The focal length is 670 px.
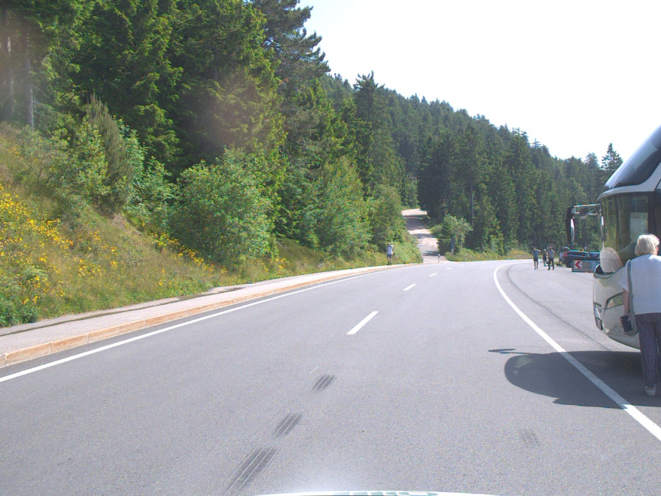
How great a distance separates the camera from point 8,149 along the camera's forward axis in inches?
912

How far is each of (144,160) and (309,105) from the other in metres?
24.9

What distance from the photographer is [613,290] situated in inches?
330

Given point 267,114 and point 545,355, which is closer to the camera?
point 545,355

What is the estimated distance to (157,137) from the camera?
105 feet

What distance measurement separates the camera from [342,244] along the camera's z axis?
47.5 metres

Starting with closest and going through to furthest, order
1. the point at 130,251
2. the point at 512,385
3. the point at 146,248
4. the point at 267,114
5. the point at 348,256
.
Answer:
the point at 512,385 < the point at 130,251 < the point at 146,248 < the point at 267,114 < the point at 348,256

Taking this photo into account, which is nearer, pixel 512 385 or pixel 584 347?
pixel 512 385

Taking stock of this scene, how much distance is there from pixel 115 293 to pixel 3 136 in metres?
9.68

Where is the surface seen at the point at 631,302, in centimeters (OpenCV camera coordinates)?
(329, 57, 720)

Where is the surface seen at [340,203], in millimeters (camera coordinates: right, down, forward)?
(695, -2947, 46402)

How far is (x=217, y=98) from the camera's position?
108 ft

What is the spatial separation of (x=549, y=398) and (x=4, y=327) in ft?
31.3

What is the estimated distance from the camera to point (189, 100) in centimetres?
3592

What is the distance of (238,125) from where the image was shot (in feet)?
109

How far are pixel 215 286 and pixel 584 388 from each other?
1646 cm

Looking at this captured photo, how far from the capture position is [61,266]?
51.8ft

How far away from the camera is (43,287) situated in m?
13.8

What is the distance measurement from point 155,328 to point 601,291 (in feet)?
25.3

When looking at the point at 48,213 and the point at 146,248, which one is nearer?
the point at 48,213

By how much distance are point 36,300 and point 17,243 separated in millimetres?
3031

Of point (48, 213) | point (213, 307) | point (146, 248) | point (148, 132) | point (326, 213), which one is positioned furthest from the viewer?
point (326, 213)

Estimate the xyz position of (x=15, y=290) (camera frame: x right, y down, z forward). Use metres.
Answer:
(-6.08, 0.78, 13.07)
